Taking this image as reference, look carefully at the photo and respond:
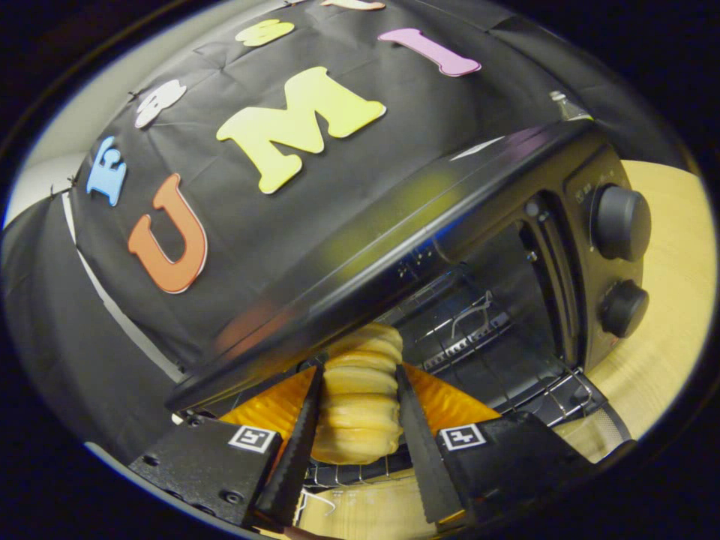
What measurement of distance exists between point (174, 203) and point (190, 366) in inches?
23.24

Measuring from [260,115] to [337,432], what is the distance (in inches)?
26.87

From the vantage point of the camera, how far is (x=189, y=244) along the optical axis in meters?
0.514

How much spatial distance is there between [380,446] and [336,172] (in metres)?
0.492

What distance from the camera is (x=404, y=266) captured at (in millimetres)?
72

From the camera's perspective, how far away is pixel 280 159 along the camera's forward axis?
18.35 inches

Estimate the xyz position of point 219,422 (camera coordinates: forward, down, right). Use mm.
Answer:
(62, 63, -52)

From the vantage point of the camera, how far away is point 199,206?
49.8 cm

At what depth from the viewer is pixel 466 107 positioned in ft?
1.303

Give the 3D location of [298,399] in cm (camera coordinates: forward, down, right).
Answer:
(10.1, 7.2, -3.0)

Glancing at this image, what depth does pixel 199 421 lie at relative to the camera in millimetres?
59

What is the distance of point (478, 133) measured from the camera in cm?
41.3

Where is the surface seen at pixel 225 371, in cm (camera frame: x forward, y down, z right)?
(9.0, 5.2, -6.1)

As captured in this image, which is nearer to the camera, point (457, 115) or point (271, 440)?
point (271, 440)

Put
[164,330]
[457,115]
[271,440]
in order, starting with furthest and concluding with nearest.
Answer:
1. [164,330]
2. [457,115]
3. [271,440]

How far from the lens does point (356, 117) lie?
0.432 metres

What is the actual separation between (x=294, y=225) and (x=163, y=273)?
1.452 ft

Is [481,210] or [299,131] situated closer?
[481,210]

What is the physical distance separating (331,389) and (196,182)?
64.3cm

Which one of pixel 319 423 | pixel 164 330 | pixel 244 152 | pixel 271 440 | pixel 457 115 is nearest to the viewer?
pixel 271 440

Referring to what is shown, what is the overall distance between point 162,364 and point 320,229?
2.494 feet

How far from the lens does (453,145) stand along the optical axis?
424mm

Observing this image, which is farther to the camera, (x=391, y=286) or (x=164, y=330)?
(x=164, y=330)
